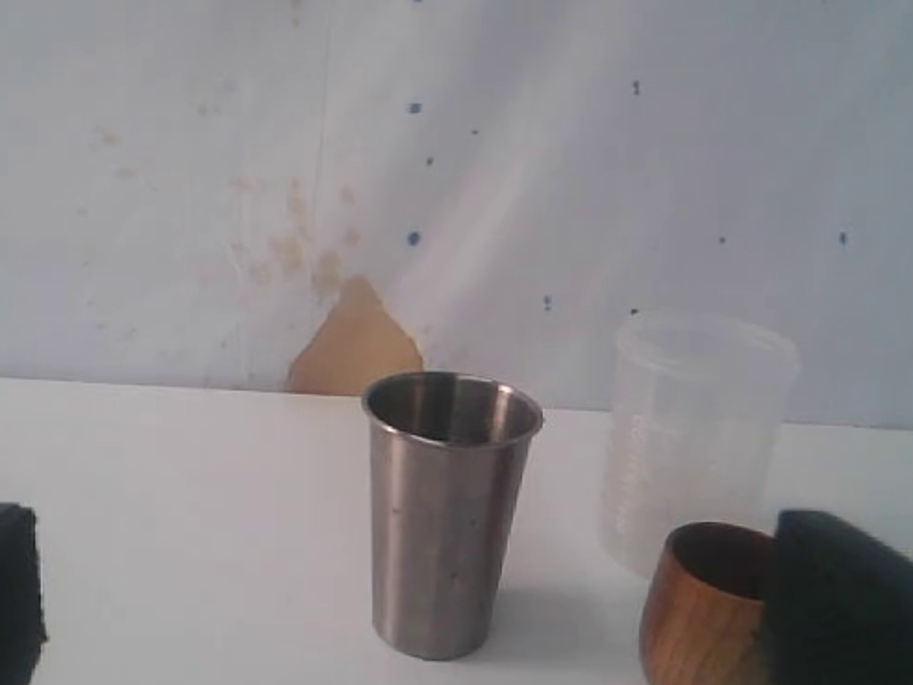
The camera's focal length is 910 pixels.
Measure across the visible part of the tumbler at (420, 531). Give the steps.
Physical size: about 14.0 cm
Edges: (391, 645), (461, 375)
Apparent size = sqrt((461 - 391)^2 + (645 - 375)^2) = 279 px
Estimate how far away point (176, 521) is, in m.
0.554
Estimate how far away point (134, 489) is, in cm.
58.7
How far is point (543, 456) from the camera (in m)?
0.683
